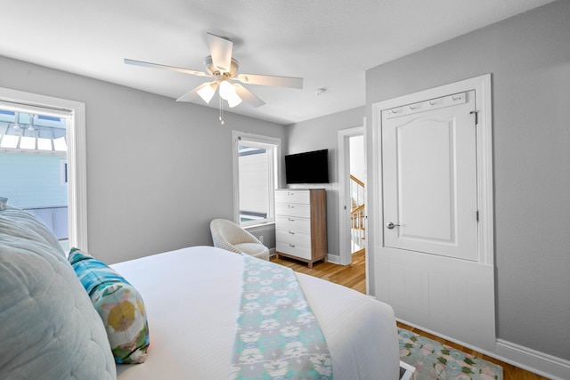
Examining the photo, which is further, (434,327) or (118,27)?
(434,327)

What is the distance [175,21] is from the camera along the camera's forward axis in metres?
1.72

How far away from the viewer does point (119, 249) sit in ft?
9.00

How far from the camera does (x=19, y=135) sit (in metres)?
2.32

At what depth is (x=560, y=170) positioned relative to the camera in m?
1.61

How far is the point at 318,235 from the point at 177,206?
86.7 inches

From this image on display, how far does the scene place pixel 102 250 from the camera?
8.60ft

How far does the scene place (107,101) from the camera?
2.67 metres

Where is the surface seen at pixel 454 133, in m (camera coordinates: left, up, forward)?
(-1.40, 0.47, 2.01)

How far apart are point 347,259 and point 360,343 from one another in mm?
3119

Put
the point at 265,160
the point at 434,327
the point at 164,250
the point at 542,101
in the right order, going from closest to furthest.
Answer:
the point at 542,101, the point at 434,327, the point at 164,250, the point at 265,160

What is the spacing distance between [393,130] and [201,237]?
2810mm

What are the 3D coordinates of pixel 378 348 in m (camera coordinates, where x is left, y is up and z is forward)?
(-0.43, -0.73, 1.12)

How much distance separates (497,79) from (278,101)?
7.76ft

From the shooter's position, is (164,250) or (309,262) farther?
(309,262)

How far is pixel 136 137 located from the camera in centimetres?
289

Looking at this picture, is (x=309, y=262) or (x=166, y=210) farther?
(x=309, y=262)

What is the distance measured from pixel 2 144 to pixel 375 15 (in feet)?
11.0

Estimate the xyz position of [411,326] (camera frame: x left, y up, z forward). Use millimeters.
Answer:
(-1174, -1269, 2260)

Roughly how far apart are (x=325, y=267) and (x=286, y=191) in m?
1.40

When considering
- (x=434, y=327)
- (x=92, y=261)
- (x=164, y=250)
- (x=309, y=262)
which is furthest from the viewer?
(x=309, y=262)

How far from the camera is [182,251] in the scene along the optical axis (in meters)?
2.26

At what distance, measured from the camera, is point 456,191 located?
201 cm
